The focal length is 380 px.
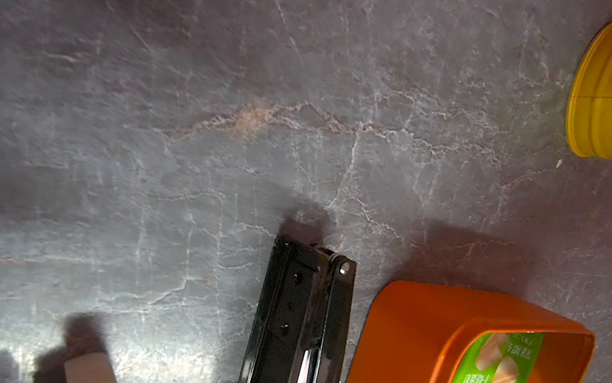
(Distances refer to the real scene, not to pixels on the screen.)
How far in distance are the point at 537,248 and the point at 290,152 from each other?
0.867 feet

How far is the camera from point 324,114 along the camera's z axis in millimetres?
191

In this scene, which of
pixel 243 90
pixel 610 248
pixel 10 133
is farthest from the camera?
pixel 610 248

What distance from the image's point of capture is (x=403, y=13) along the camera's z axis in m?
0.21

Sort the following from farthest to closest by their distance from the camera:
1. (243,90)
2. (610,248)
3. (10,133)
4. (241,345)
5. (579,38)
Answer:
(610,248) > (579,38) > (241,345) > (243,90) > (10,133)

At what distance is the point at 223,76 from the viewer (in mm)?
159

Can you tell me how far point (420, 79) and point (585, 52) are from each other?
0.539 feet

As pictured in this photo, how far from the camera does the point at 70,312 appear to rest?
0.448 feet

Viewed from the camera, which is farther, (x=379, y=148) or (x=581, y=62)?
(x=581, y=62)

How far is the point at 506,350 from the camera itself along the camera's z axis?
28.7cm

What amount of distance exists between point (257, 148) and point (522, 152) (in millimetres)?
213

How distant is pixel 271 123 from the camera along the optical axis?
0.575 ft

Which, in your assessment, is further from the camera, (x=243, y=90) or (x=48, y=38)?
(x=243, y=90)

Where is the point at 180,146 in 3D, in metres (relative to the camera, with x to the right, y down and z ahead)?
(-0.052, -0.017, 0.152)

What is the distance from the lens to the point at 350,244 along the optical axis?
219 mm

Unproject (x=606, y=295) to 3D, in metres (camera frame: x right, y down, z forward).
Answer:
(0.333, 0.113, 0.461)

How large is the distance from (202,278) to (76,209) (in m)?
0.06

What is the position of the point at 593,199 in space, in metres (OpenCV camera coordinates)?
(0.255, 0.010, 0.380)

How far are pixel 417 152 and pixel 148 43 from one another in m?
0.15

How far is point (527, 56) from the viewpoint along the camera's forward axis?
274 millimetres

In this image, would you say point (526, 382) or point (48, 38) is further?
point (526, 382)

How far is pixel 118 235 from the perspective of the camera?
5.64 inches

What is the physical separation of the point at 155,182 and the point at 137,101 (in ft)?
0.10
